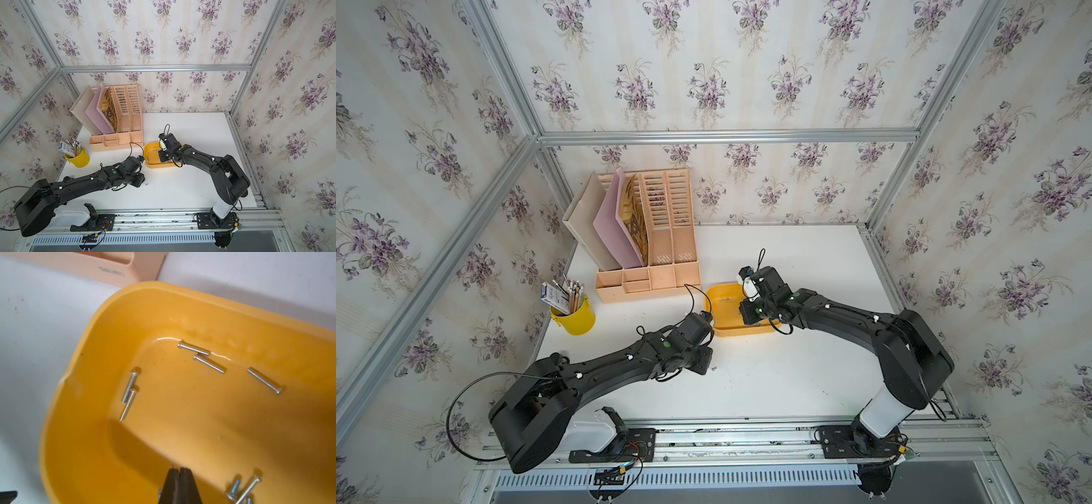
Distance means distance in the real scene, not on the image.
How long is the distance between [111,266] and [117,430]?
0.150m

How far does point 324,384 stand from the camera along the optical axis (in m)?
0.132

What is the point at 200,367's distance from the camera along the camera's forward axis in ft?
0.558

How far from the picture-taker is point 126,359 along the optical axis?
182 mm

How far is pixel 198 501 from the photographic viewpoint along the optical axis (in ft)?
0.230

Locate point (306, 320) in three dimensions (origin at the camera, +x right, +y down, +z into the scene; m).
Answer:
(0.126, -0.049, 0.156)

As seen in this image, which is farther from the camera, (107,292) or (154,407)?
(107,292)

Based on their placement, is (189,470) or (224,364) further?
(224,364)

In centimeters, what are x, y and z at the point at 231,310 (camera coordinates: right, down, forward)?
(4.2, -4.1, 11.5)

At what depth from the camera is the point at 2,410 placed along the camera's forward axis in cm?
23.3

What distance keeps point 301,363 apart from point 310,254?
0.112m

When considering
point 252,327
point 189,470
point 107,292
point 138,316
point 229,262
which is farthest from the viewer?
point 107,292

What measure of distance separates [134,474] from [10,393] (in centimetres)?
19.1

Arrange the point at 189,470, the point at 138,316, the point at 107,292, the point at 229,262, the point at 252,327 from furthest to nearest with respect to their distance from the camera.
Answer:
the point at 107,292 → the point at 229,262 → the point at 138,316 → the point at 252,327 → the point at 189,470

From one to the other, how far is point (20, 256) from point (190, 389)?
0.297m

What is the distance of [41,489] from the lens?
0.201m

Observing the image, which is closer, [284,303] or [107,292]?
[284,303]

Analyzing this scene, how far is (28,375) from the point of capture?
23.0 centimetres

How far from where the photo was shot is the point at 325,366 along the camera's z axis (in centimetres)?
11.7

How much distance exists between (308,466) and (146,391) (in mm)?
150

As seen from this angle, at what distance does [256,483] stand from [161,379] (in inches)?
4.67

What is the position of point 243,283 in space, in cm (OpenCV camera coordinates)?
(7.7, -8.9, 17.7)

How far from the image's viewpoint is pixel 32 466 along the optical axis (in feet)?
0.682
